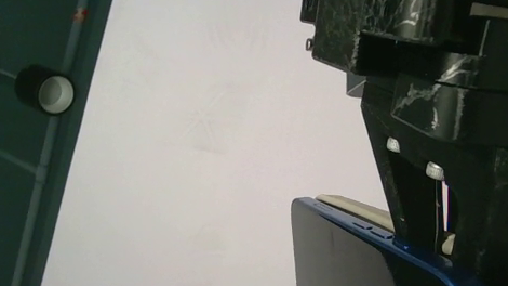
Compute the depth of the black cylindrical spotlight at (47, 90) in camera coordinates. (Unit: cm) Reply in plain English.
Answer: The black cylindrical spotlight at (47, 90) appears at a camera distance of 188.0 cm.
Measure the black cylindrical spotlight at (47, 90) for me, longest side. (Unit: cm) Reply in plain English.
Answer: The real-world length of the black cylindrical spotlight at (47, 90) comes to approximately 24.1 cm.
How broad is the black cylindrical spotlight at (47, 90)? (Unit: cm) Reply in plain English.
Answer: Side to side, the width of the black cylindrical spotlight at (47, 90) is about 16.2 cm.
